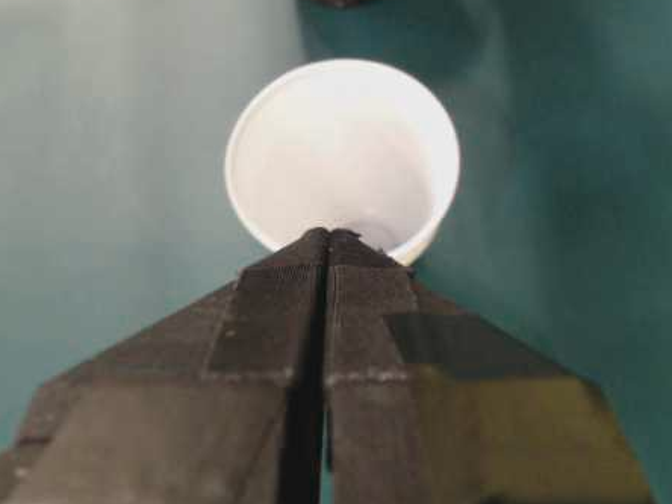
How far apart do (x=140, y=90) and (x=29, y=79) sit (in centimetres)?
5.4

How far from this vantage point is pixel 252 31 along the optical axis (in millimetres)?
433

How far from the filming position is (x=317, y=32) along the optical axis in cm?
42.8

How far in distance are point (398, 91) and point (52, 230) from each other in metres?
0.163

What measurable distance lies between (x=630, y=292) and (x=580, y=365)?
0.116 feet

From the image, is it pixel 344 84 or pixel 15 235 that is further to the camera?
pixel 15 235

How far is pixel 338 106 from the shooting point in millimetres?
350

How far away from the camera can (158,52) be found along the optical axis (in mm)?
435

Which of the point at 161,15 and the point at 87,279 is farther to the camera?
the point at 161,15

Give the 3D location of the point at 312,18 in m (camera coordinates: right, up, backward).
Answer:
(-0.011, 0.106, -0.432)

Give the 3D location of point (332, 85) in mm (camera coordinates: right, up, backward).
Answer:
(-1, 60, -341)

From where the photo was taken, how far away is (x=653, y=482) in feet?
1.062

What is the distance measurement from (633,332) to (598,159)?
0.075 metres

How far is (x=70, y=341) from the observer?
377mm

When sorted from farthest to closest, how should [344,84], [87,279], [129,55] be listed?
1. [129,55]
2. [87,279]
3. [344,84]

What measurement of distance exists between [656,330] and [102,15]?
0.941 feet

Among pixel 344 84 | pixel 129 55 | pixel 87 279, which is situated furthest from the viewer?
pixel 129 55

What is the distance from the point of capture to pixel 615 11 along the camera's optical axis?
1.350ft

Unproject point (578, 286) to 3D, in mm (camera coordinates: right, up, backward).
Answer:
(92, -13, -358)

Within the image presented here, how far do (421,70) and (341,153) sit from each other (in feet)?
0.223

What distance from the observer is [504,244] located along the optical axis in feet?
1.213

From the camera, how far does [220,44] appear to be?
0.432 m

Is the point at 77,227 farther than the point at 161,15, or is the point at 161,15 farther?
the point at 161,15
